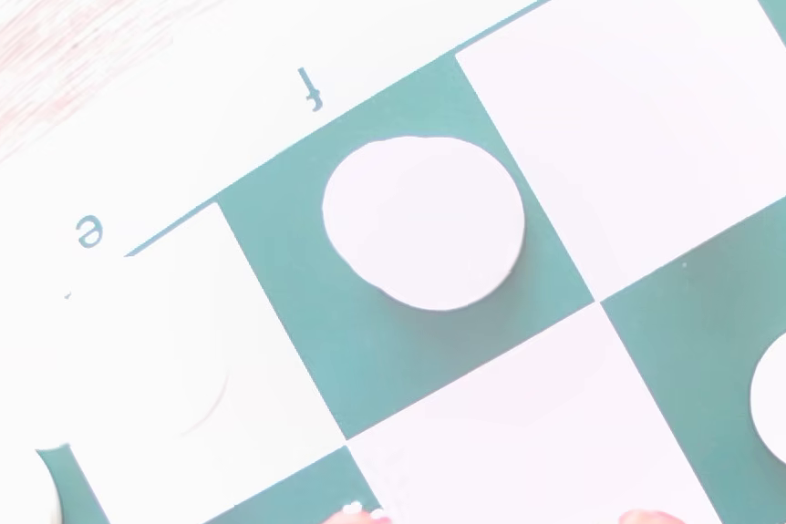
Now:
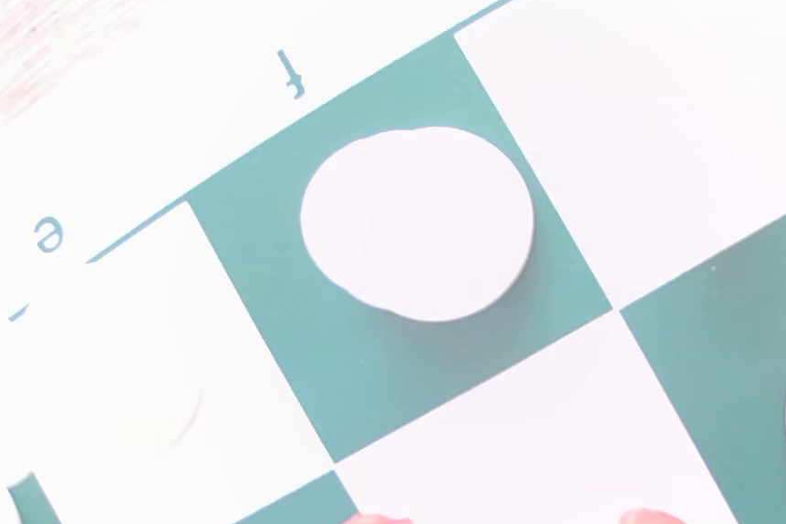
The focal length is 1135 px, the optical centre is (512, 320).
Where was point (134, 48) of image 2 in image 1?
[169, 65]
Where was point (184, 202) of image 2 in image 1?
[214, 203]
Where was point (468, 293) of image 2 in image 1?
[466, 284]
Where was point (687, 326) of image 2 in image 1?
[662, 317]
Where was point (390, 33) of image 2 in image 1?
[399, 54]
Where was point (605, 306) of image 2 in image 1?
[588, 298]
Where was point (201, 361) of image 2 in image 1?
[227, 345]
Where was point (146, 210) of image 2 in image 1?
[179, 209]
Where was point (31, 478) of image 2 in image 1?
[66, 449]
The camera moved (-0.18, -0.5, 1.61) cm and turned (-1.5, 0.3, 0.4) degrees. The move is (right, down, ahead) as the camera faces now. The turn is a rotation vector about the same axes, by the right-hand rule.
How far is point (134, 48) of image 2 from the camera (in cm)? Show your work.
In image 1: (169, 65)
Lens distortion: too large to triangulate
Estimated depth ≈ 13.1 cm
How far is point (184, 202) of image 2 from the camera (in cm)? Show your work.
In image 1: (214, 203)
Lens distortion: too large to triangulate
Estimated depth ≈ 13.2 cm
